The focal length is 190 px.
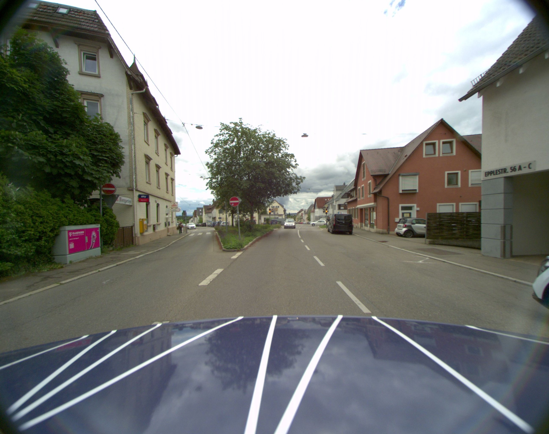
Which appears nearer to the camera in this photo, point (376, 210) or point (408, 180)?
point (408, 180)

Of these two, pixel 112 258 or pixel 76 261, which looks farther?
pixel 112 258

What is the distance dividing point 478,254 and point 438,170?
11.2 meters

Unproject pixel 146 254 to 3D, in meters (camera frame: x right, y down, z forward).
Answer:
(-7.12, 1.96, 10.59)

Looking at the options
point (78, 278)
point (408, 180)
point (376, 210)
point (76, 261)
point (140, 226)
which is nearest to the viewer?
point (78, 278)

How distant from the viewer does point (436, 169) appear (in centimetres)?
1665

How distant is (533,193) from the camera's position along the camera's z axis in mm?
6991

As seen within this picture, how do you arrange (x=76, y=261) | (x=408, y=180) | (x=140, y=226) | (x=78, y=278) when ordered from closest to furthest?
(x=78, y=278) < (x=76, y=261) < (x=140, y=226) < (x=408, y=180)

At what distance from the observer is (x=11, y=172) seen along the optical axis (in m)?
7.06

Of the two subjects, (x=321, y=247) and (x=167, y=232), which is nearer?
(x=321, y=247)

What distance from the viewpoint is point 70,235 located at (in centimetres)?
776

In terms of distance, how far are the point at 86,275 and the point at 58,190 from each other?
13.9 feet

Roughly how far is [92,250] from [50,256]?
155 cm

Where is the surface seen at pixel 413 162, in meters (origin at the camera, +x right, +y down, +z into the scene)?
(12.13, -4.97, 16.98)

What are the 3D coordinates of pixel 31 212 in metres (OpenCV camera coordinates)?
(-8.44, -0.23, 6.66)

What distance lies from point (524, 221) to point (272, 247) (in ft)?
33.5

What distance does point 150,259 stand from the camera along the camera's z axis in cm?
941

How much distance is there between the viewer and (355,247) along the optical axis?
10.5 meters

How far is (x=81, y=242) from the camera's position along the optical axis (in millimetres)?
8288

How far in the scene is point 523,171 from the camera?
20.3 ft

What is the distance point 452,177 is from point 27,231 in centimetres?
2652

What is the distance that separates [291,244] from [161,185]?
629 inches

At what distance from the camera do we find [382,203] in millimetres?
17661
